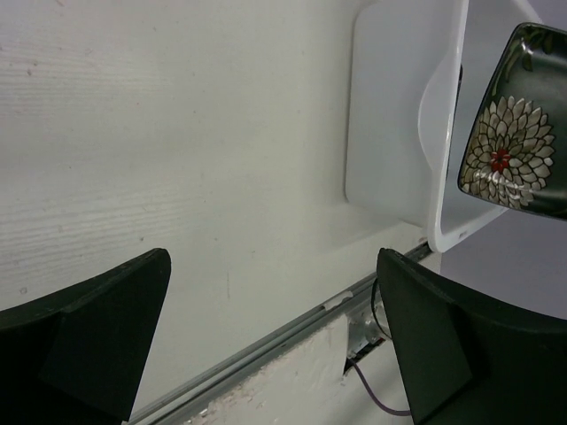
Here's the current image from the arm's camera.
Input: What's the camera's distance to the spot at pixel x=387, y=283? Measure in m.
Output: 0.137 m
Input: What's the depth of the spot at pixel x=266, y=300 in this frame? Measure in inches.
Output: 16.3 in
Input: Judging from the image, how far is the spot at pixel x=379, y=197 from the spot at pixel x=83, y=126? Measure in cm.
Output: 32.7 cm
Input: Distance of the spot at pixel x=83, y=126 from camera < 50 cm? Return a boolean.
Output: True
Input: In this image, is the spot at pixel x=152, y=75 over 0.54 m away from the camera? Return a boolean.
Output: False
